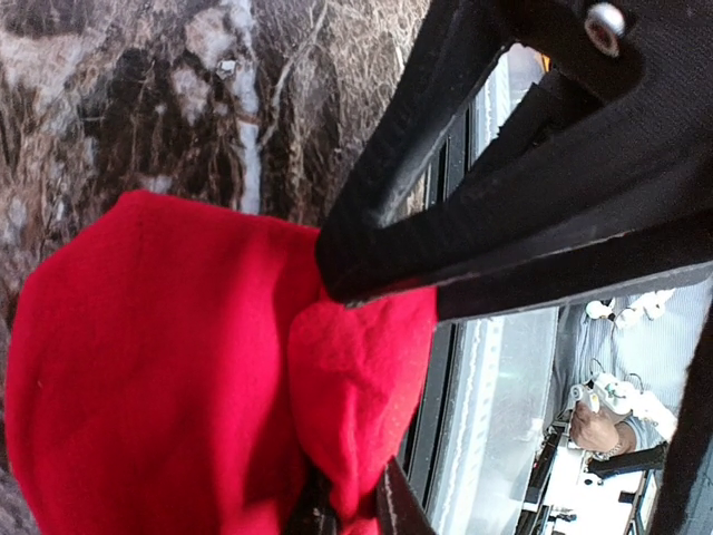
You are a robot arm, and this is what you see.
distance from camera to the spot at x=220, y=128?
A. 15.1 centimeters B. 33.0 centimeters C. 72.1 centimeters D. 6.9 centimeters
D.
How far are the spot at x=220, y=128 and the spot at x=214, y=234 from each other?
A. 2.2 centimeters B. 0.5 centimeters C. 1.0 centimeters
A.
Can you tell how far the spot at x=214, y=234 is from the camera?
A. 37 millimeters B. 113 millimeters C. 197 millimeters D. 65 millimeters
D.
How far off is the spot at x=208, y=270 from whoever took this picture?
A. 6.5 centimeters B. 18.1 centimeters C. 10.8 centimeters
A.
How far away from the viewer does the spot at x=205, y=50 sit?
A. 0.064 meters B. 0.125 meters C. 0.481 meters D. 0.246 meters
A.
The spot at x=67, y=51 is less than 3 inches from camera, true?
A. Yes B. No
A.
